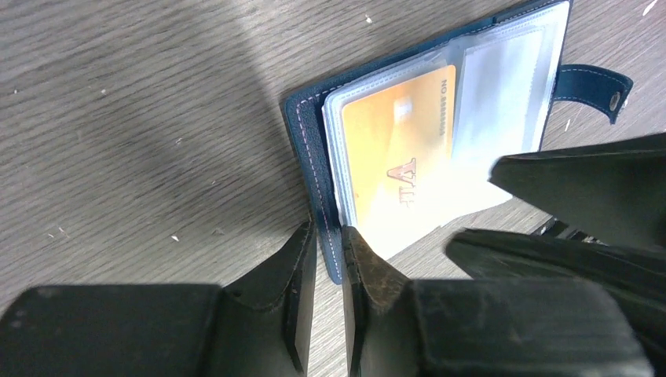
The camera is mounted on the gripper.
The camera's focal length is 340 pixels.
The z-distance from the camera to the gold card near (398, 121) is 5 inches.
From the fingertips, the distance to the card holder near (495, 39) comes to 4 inches.
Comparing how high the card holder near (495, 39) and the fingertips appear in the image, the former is higher.
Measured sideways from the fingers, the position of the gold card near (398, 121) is 1 inch right.
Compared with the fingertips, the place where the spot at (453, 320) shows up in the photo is lower.
